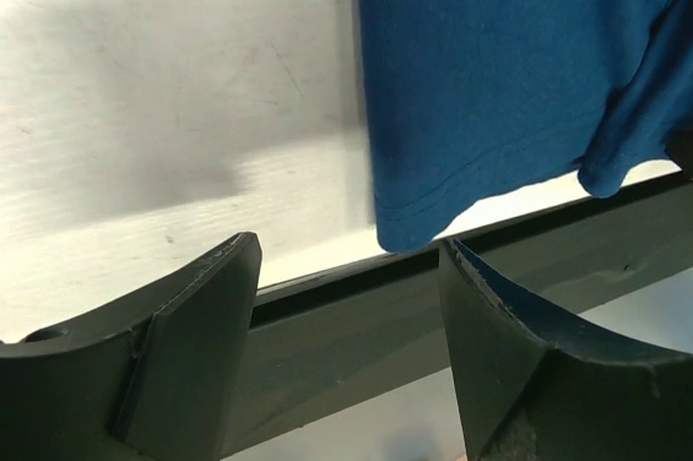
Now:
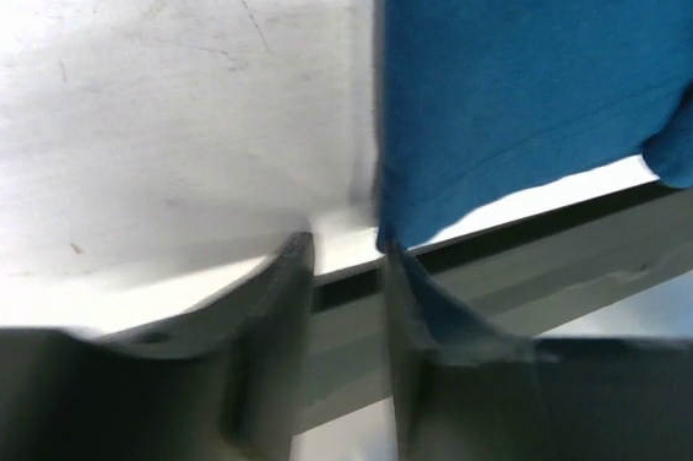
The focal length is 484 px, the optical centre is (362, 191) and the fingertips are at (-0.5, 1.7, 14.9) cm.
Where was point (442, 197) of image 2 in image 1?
[426, 203]
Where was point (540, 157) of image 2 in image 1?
[499, 169]
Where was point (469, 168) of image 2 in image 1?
[443, 179]
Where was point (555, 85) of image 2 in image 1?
[501, 111]
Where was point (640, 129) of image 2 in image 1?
[579, 145]
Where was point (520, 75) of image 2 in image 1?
[471, 105]
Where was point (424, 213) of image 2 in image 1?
[413, 218]
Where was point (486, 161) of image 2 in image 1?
[456, 173]
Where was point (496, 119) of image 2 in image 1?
[457, 139]
